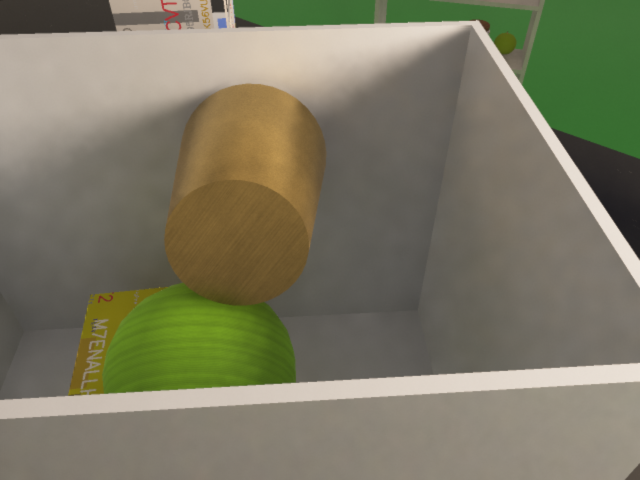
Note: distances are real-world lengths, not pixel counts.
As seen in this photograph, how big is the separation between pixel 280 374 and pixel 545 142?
0.134 m

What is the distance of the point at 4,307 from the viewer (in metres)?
0.377

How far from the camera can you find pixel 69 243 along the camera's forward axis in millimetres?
347

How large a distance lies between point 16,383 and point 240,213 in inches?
10.48

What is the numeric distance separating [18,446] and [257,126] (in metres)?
0.151

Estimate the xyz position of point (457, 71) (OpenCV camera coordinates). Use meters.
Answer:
(0.070, -0.086, 0.282)

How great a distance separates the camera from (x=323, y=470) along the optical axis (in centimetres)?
14.6

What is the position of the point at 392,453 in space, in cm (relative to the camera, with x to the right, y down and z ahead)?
(1.9, 5.5, 14.1)

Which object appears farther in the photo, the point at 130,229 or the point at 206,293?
the point at 130,229

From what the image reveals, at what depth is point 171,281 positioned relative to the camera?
0.377 metres

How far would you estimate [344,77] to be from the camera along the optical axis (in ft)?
0.919

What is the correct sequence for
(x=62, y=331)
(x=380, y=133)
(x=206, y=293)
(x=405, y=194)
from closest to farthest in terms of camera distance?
(x=206, y=293) → (x=380, y=133) → (x=405, y=194) → (x=62, y=331)

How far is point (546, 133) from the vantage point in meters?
0.197

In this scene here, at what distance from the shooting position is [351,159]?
0.316 m

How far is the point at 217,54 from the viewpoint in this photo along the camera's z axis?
0.878 ft

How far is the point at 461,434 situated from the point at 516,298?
4.08 inches

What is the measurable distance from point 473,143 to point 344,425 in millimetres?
182

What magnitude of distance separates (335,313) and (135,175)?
0.584 ft

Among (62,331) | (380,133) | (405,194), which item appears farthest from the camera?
(62,331)

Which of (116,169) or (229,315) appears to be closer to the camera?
(229,315)

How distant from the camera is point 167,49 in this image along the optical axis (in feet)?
0.867

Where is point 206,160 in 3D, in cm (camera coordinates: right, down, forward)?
(-4.4, -3.1, 21.3)
